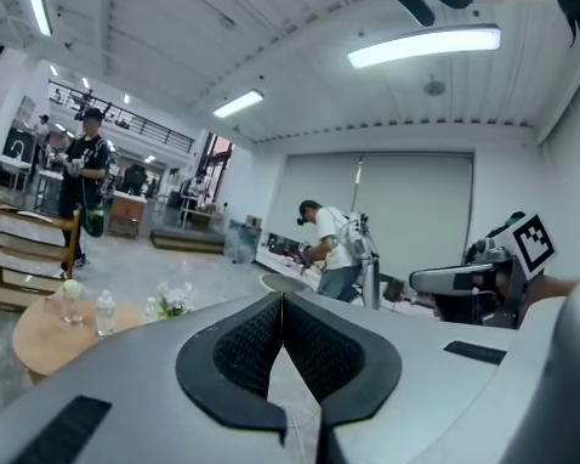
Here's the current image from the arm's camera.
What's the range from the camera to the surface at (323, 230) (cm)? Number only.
149.3
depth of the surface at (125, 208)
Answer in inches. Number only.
97.7
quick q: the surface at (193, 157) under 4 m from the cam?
No
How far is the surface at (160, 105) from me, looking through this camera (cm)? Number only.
258.0
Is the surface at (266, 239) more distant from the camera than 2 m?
Yes
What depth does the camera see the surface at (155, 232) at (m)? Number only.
3.053
